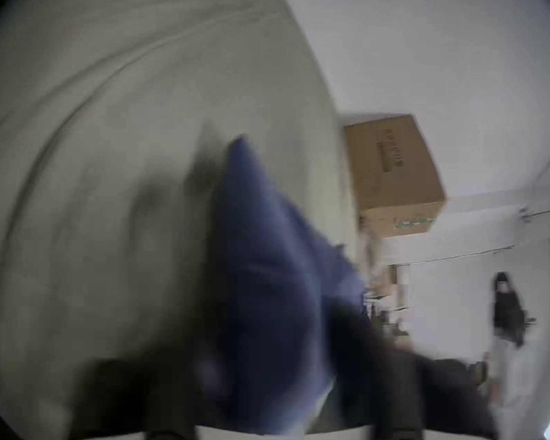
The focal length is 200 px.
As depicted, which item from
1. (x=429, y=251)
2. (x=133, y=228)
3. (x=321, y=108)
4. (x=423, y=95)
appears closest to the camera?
(x=133, y=228)

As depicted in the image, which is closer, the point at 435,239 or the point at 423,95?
the point at 423,95

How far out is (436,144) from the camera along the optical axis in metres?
1.067

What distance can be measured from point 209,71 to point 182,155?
0.070m

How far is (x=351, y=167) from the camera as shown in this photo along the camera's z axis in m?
0.996

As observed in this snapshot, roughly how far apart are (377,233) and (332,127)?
0.818 metres

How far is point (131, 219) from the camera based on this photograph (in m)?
0.061

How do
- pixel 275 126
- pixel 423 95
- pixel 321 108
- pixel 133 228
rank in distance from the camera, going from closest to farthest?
pixel 133 228 < pixel 275 126 < pixel 321 108 < pixel 423 95

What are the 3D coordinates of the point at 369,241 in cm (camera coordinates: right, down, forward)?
(44.7, 10.3, 86.2)

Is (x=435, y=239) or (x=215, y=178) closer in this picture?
(x=215, y=178)

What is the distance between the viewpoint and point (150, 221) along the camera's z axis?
0.069m

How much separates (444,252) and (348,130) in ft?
8.100

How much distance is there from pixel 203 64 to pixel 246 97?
50 millimetres

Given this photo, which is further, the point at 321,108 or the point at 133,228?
the point at 321,108

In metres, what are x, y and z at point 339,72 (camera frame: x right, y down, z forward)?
(0.313, -0.732, 0.756)

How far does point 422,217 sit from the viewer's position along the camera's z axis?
0.879 metres

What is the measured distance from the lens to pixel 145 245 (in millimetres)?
65

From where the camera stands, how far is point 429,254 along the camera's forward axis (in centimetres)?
221.1

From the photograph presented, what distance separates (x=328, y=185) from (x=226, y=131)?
300 millimetres

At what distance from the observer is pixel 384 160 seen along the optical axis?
921mm

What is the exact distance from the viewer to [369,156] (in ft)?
3.183

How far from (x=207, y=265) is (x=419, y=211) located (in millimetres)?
1073

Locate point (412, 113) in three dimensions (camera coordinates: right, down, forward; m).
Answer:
(0.835, -0.655, 0.887)
